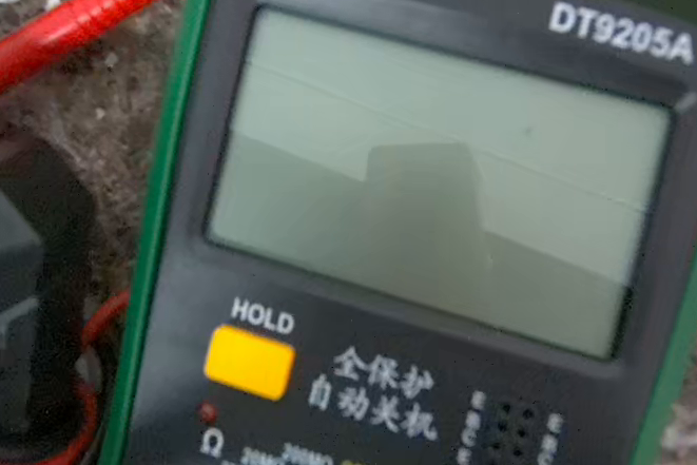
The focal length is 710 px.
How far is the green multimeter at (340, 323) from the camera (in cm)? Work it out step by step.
Physical size ≈ 7.3 cm
Opposite edges: (137, 268), (669, 412)
Apparent size = √((669 − 137)² + (412 − 268)²) = 551 px
Distance from the camera = focal length × physical size ÷ apparent size = 710 × 7.3 ÷ 551 = 9.4 cm
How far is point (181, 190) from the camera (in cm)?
9.8
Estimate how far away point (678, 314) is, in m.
0.091
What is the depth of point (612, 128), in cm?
9.1
